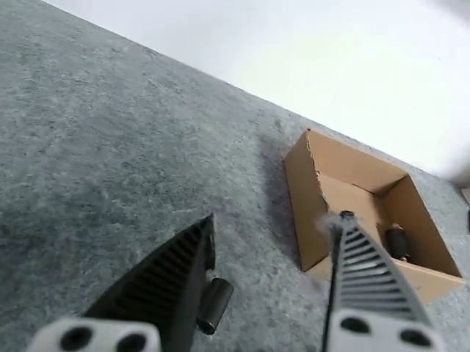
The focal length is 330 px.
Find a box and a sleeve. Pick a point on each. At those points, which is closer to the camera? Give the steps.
Box: at (308, 199), depth: about 31.2 cm
Sleeve: at (212, 303), depth: about 21.7 cm
Compare the depths: 21.7 < 31.2
Answer: sleeve
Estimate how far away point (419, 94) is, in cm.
46.2
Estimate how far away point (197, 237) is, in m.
0.116
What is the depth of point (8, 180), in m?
0.222
